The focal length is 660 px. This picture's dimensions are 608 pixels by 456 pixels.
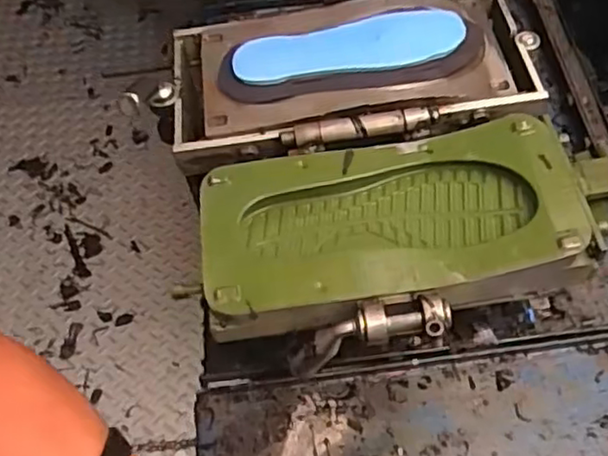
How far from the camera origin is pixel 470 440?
0.656 m

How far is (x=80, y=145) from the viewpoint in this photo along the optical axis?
2073mm

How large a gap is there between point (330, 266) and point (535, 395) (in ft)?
0.878

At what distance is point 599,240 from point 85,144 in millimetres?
1777

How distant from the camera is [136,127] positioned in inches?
80.58

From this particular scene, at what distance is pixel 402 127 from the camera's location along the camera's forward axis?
2.224 feet

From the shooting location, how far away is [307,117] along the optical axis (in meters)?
0.696

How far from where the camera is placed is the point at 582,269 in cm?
58.3

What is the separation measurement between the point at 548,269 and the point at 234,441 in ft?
1.180

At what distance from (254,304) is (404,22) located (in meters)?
0.373

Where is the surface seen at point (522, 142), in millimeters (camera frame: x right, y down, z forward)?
(217, -85, 644)

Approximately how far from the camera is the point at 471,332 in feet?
2.308

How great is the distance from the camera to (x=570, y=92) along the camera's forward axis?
2.967 ft

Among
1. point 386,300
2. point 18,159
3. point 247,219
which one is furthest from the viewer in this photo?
point 18,159

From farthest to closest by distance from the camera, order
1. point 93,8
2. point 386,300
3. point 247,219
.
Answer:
point 93,8 → point 247,219 → point 386,300

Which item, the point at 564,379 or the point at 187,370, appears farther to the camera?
the point at 187,370

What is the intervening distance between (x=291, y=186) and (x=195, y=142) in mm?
123

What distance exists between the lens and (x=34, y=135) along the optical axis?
2129 mm

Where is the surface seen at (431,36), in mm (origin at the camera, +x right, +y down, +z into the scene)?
(141, -211, 722)

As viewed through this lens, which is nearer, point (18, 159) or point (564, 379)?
point (564, 379)

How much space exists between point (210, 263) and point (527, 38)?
461 mm

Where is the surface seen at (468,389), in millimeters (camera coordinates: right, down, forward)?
(175, 172, 685)
